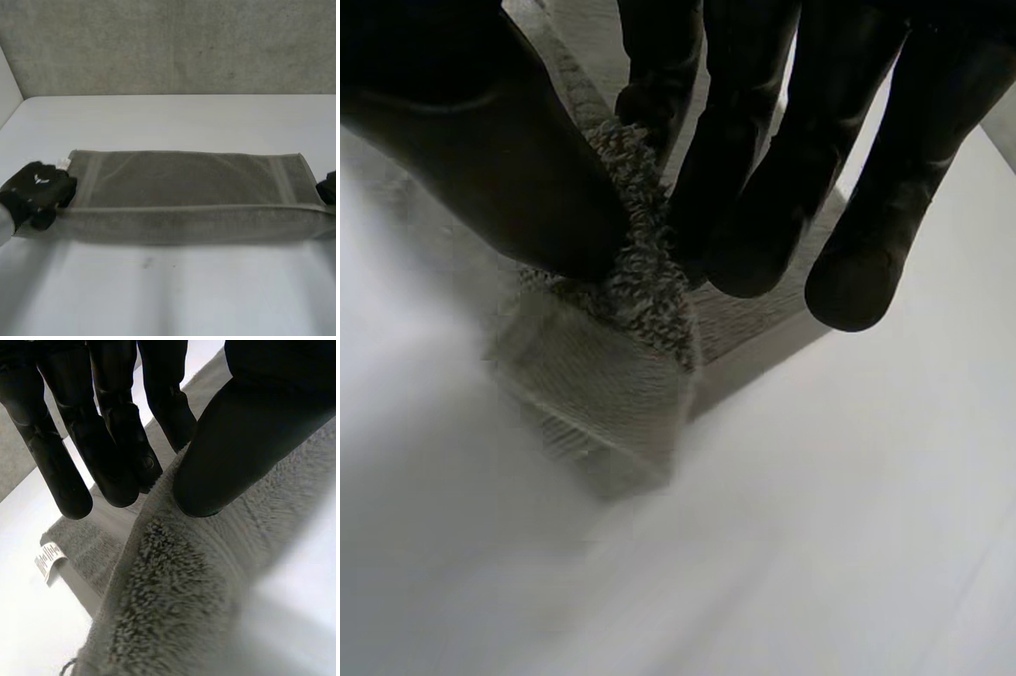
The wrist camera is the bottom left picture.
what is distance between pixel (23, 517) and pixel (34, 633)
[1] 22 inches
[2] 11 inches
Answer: [2] 11 inches
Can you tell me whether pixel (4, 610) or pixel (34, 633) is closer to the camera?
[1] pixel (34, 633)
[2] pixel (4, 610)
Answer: [1] pixel (34, 633)
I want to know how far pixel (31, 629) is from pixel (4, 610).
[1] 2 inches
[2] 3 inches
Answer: [2] 3 inches
